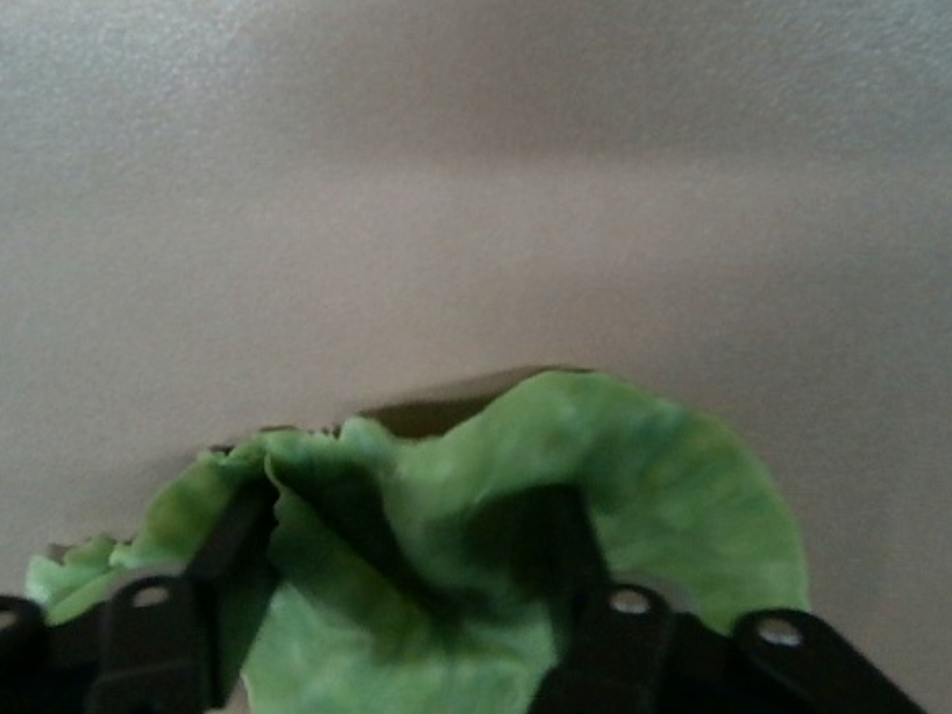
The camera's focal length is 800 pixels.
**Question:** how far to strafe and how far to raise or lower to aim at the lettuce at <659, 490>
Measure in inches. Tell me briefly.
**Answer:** 1.8 inches right and 0.9 inches up.

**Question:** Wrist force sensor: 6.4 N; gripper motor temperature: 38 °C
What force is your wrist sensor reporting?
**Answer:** My wrist force sensor reads 6.4 N.

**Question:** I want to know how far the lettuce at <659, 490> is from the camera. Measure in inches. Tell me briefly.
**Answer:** Its depth is about 5.5 inches.

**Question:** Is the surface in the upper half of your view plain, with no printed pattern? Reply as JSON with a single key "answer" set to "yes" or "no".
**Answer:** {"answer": "yes"}

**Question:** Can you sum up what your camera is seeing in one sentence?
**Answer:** A crinkled green leaf that looks like lettuce lies on a plain greyish-beige surface, with the dark fingers of my gripper over it at the bottom of the view.

